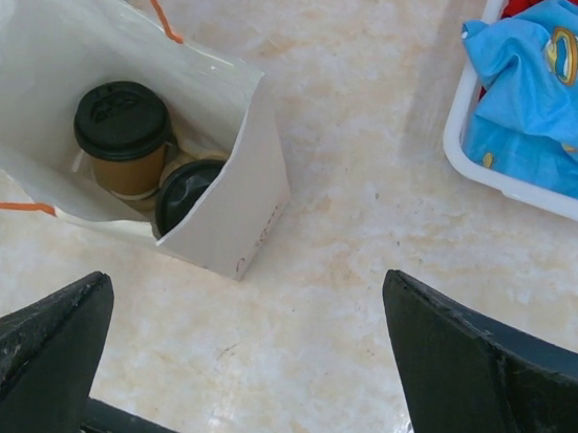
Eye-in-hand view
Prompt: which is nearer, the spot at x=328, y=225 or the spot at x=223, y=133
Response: spot at x=223, y=133

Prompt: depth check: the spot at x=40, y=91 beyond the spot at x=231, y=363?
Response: no

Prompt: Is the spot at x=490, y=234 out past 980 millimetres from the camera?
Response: no

